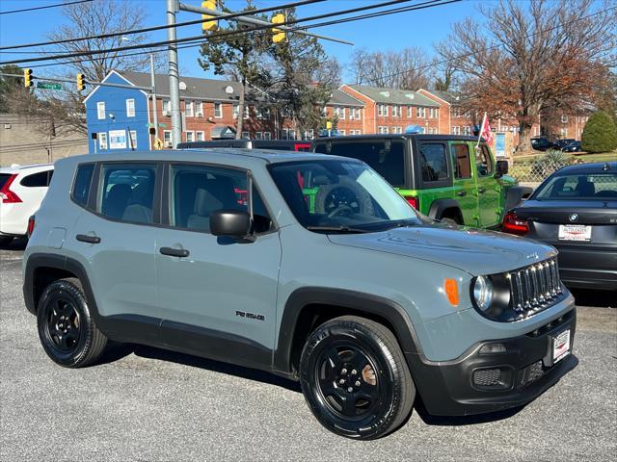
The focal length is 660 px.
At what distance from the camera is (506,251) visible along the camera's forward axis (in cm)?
400

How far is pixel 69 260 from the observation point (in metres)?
5.30

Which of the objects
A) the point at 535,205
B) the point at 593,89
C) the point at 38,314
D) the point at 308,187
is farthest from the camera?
the point at 593,89

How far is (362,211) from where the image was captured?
4.75 m

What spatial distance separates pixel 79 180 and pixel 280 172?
6.40ft

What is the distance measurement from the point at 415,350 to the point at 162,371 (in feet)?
8.49

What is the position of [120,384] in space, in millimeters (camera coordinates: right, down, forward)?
(-1465, 1201, 5137)

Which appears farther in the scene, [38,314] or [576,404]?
[38,314]

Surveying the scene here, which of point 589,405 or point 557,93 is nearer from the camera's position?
point 589,405

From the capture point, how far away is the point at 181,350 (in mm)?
4754

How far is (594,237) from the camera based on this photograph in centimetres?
668

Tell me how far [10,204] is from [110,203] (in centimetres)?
875

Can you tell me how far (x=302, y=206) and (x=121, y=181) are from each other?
1.66 m

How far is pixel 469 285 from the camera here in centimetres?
362

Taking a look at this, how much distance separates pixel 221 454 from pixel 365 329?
1121 millimetres

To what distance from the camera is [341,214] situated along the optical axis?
15.0 ft

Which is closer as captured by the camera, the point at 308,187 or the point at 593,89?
the point at 308,187

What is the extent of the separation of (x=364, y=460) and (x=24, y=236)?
11.3m

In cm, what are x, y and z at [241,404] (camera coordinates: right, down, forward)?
(-47, 123, 465)

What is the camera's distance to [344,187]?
491 cm

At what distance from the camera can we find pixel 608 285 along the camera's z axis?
6.61 m

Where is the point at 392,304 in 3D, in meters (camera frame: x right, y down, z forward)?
(0.48, 0.42, 3.71)

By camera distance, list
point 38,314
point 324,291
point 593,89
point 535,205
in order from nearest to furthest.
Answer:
point 324,291 → point 38,314 → point 535,205 → point 593,89
